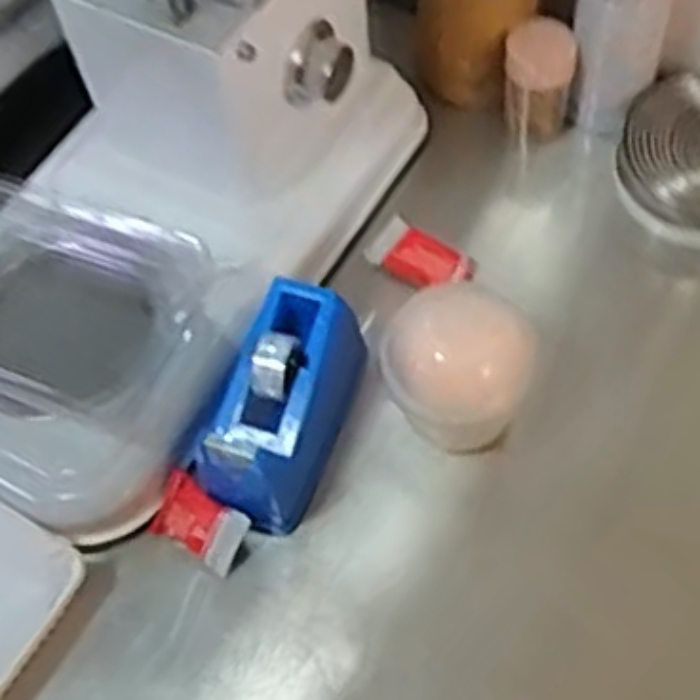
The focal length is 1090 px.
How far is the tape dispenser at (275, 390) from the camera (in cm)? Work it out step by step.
Edge pixels: (341, 296), (228, 507)
Actual size ≈ 14.7 cm
Apparent size = √((341 - 228)² + (507 - 296)²) = 239 px
Distance from the camera = focal length · actual size / apparent size = 1090 · 14.7 / 239 = 67.0 cm
